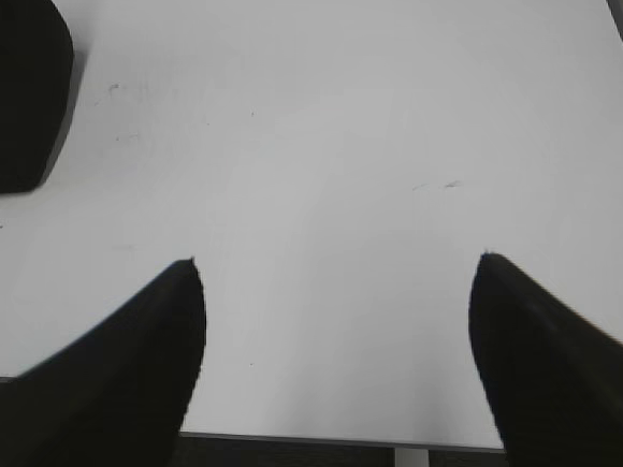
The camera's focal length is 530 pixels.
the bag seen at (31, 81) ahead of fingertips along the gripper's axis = 10.5 inches.
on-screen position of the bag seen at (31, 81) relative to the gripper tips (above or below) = Above.
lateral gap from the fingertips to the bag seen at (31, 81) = Left by 8.1 inches.
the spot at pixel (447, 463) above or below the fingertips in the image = Below.
